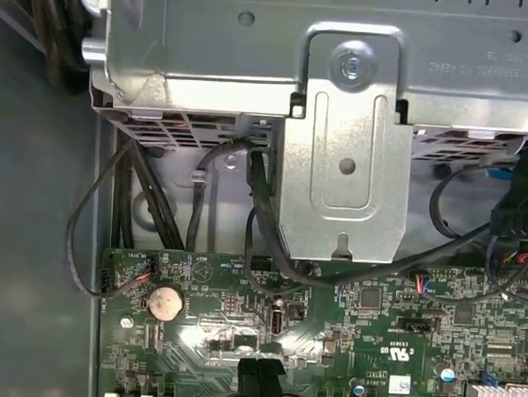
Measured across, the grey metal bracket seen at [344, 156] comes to 4.8cm.
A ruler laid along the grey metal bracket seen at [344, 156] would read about 8.3cm.
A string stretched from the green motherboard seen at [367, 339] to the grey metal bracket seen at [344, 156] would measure 13.5cm.
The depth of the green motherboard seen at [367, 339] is 22.8cm.
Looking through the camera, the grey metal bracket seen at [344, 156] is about 13.9cm away.
